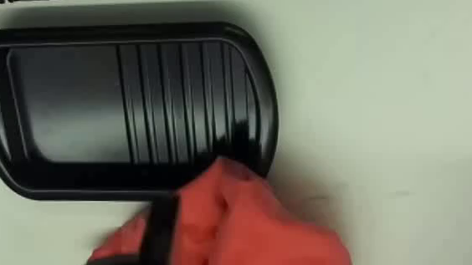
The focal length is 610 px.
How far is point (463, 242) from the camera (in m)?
0.533
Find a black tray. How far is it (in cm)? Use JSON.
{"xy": [115, 104], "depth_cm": 53.0}
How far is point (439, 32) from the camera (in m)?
0.467
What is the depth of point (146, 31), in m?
0.479
